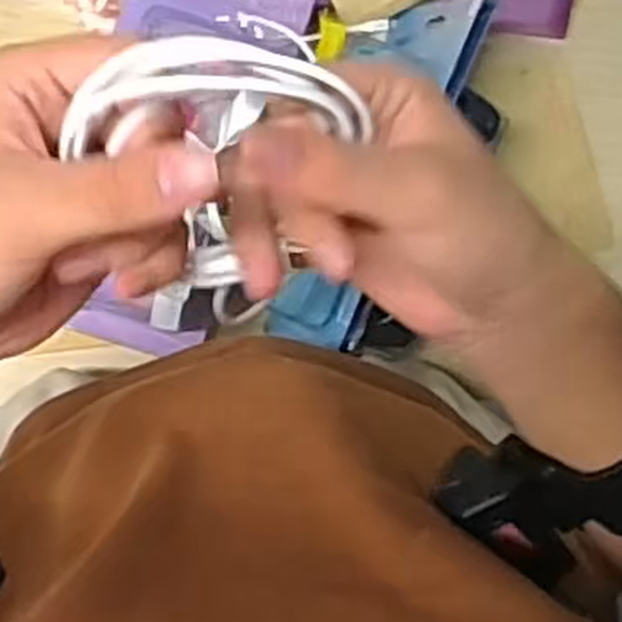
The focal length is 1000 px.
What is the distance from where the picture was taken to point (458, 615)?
1.080 feet

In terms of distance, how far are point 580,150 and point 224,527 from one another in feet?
1.861

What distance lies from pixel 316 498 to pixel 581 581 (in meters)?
0.177

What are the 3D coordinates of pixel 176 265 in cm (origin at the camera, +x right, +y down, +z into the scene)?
(-4.4, -1.5, 32.3)

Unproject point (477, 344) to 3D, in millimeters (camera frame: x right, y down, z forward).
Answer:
(60, 12, 361)

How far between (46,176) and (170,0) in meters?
0.482

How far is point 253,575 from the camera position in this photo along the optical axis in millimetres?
360

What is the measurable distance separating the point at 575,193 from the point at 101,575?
1.978ft

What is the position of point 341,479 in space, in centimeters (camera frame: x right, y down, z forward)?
(1.2, 6.7, 40.1)

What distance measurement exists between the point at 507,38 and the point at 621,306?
54.8cm

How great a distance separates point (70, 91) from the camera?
11.75 inches

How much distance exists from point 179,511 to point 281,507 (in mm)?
43

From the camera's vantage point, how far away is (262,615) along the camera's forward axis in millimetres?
341

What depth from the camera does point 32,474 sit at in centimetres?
47.3

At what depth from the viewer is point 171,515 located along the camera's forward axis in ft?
1.318

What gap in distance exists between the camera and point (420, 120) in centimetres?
32.6

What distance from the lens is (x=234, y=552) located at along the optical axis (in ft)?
1.226

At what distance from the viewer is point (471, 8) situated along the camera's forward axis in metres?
0.702
